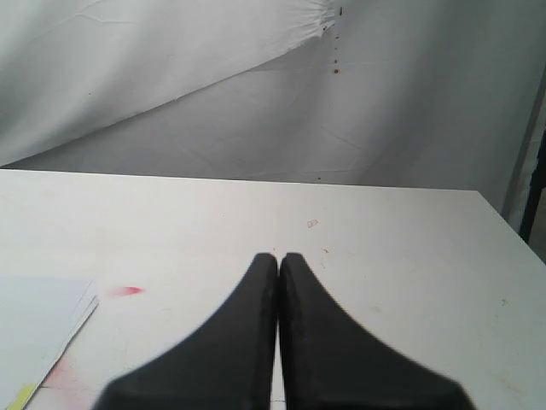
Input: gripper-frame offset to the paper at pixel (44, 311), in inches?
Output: left: 8.3in, down: 6.8in, forward: 9.2in
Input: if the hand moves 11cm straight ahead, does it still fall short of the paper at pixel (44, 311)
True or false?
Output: true
